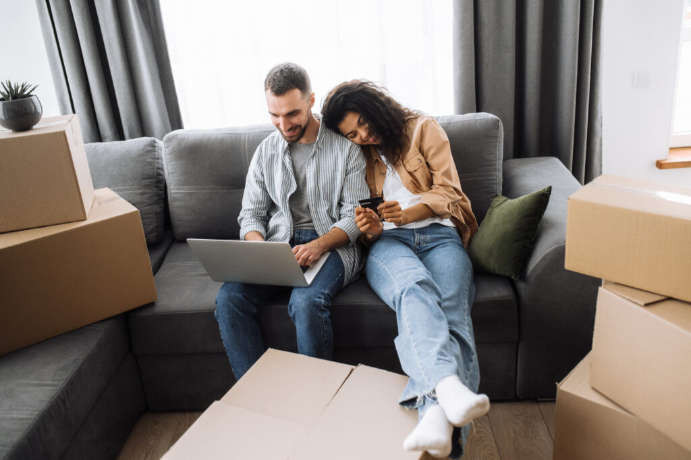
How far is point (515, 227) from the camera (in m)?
1.643
